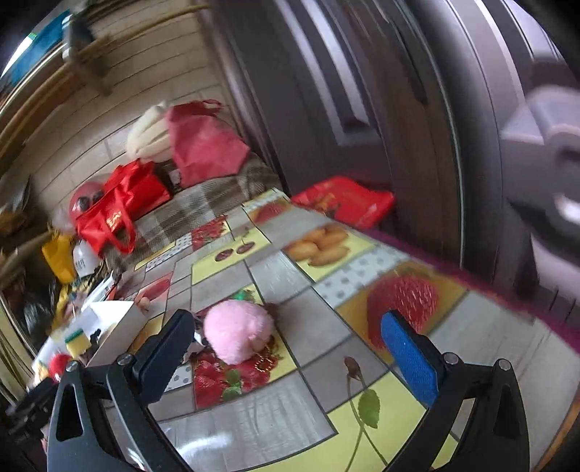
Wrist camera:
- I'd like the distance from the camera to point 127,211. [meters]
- 0.610 m
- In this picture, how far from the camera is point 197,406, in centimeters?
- 15.2 cm
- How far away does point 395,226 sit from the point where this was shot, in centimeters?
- 60.6 cm
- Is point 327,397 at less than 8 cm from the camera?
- no
